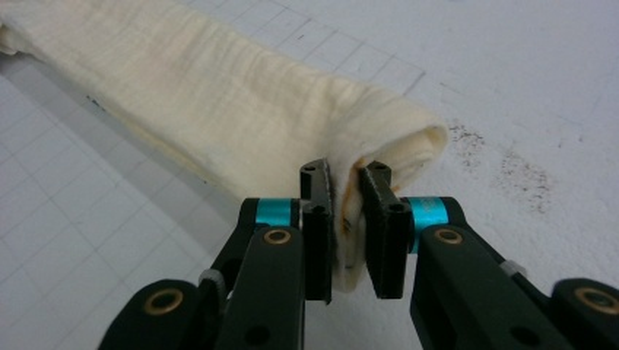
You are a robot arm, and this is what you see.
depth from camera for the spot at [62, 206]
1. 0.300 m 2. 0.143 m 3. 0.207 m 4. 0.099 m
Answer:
2. 0.143 m
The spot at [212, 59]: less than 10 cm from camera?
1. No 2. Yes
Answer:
1. No
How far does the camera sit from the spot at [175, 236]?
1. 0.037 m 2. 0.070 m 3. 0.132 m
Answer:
3. 0.132 m
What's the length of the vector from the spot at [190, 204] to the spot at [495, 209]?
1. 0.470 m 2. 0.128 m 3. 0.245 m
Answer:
2. 0.128 m
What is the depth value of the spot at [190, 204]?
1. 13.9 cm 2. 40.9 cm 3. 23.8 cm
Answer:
1. 13.9 cm
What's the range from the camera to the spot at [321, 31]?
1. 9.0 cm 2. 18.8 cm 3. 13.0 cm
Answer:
2. 18.8 cm
